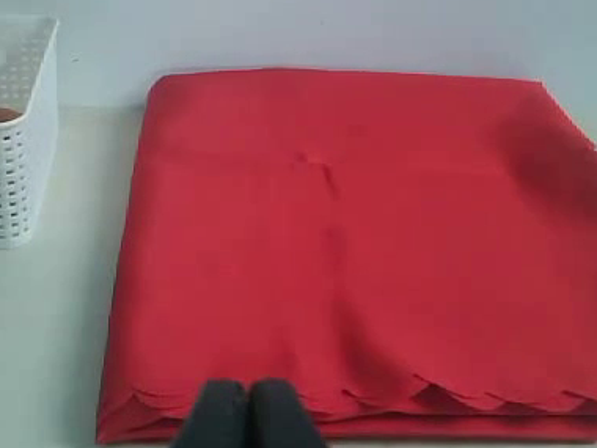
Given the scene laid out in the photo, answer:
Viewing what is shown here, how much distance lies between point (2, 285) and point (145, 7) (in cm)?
28.9

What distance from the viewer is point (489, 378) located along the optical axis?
381 millimetres

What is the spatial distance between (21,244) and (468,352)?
27.9cm

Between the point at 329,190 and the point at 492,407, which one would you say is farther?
the point at 329,190

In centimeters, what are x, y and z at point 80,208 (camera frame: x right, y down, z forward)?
(-15.0, -1.1, 52.5)

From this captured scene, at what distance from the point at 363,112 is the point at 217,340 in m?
0.299

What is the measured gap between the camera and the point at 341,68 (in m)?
0.676

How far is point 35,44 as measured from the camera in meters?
0.609

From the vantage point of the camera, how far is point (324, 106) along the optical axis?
2.072 feet

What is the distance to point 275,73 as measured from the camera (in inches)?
26.10

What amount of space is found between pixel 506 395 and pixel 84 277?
246 mm

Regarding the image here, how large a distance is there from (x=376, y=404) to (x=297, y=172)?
0.764 feet

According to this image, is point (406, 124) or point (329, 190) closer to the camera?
point (329, 190)

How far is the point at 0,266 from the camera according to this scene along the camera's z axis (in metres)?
0.461

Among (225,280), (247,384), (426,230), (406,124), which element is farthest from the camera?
(406,124)

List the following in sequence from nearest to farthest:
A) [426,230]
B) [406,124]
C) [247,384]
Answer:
[247,384]
[426,230]
[406,124]

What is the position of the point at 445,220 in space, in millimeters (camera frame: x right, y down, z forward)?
(95, -2, 515)

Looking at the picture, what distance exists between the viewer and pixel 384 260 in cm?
47.2

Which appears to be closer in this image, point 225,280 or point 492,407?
point 492,407

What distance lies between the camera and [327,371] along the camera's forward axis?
377mm

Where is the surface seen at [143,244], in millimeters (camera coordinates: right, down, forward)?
(-92, 12, 455)

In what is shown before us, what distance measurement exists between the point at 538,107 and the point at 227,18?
263 millimetres

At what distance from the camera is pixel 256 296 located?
426mm
